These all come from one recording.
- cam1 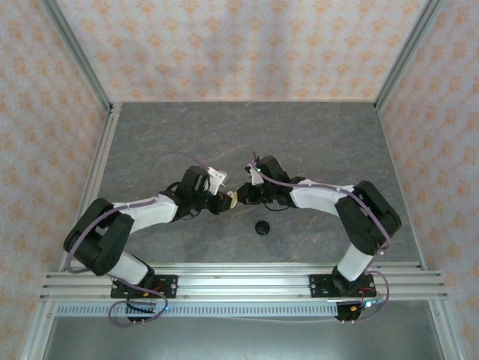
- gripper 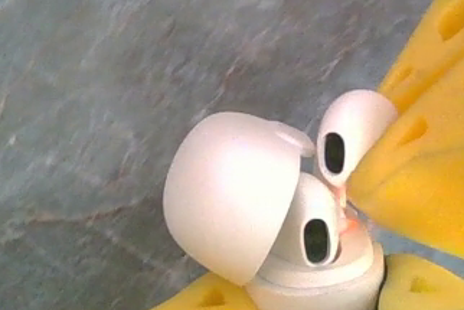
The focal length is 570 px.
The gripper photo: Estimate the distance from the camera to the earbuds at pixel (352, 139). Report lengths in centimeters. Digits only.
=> 8.4
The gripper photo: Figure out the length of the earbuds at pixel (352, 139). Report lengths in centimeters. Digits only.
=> 1.5
